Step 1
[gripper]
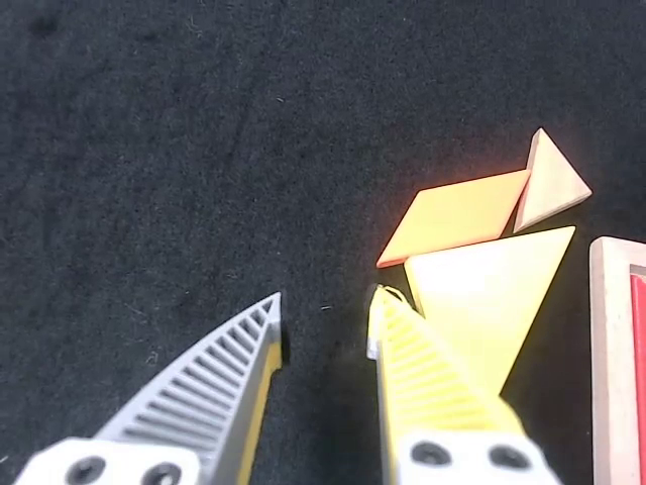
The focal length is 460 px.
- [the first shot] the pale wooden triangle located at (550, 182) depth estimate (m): 0.186
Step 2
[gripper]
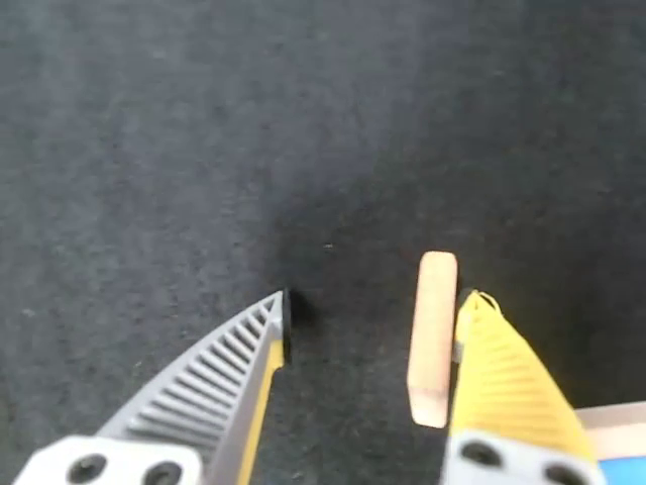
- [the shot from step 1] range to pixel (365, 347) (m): 0.165
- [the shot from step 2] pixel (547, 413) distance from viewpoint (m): 0.084
